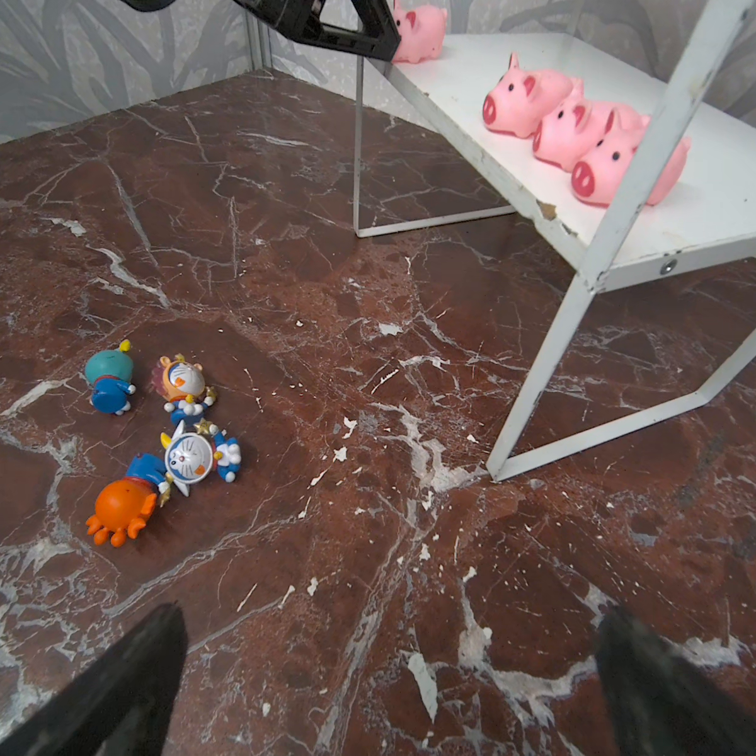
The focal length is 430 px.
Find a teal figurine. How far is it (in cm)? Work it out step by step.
Pixel: (108, 368)
Edge pixels: (106, 349), (113, 414)
Span in pixels = √((113 - 106)² + (414 - 349)²) = 65 px
Physical span ≈ 4.4 cm
Depth = focal length · physical span / span in pixels = 430 · 4.4 / 65 = 29.1 cm
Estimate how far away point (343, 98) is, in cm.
69.8
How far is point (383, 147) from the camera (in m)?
0.597
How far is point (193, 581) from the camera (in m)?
0.239
